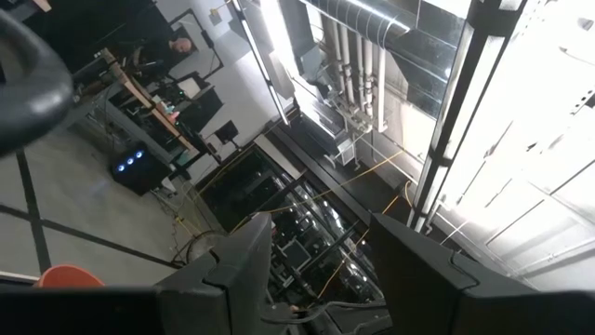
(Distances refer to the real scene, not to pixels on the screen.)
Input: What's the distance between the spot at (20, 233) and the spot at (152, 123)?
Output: 6.9 ft.
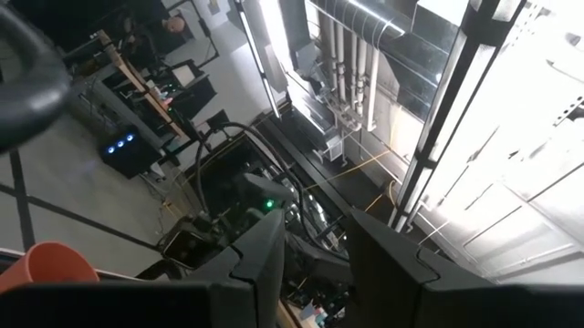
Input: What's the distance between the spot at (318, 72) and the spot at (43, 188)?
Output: 11.2 ft.
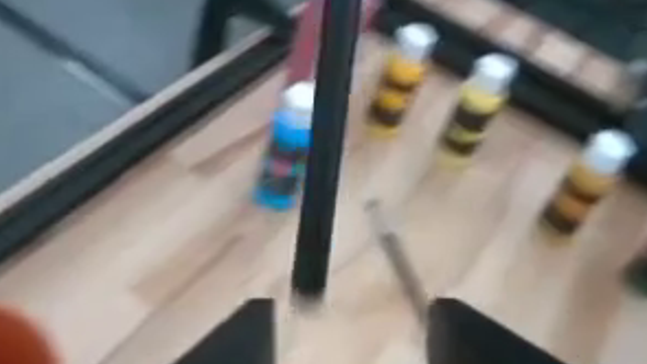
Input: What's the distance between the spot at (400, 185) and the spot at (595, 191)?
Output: 0.5 ft.
